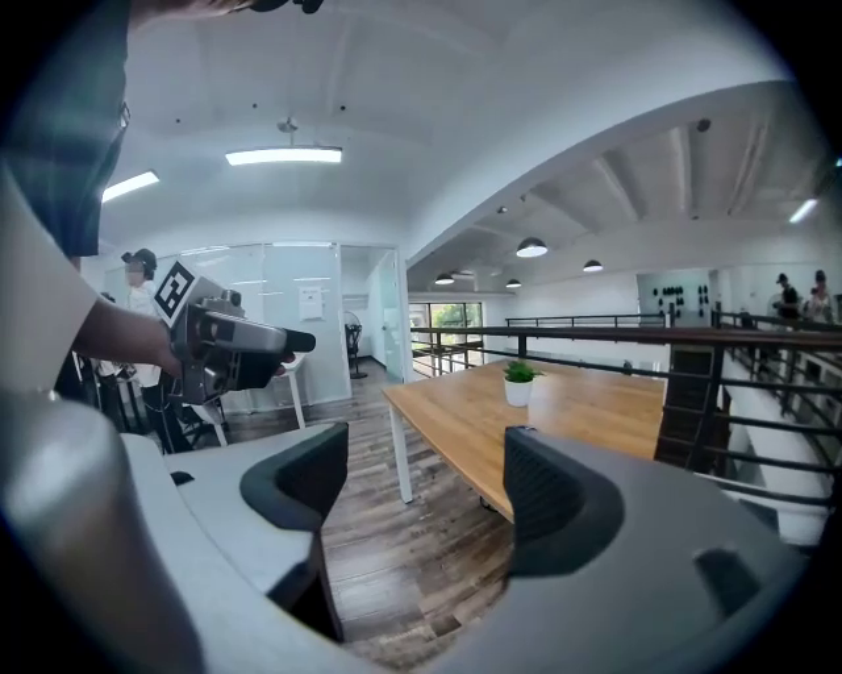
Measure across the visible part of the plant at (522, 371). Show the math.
True size ≈ 12.6 cm
Edge pixels: (505, 371), (540, 371)
Size in pixels = 540 - 505 = 35 px
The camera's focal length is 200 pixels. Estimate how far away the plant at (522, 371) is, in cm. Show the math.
Distance = focal length × true size / size in pixels = 200 × 12.6 / 35 = 72.0 cm
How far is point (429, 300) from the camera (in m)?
6.234
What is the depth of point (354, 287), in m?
5.298
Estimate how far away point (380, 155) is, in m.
2.308
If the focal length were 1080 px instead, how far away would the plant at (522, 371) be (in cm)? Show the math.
Distance = focal length × true size / size in pixels = 1080 × 12.6 / 35 = 388.8 cm
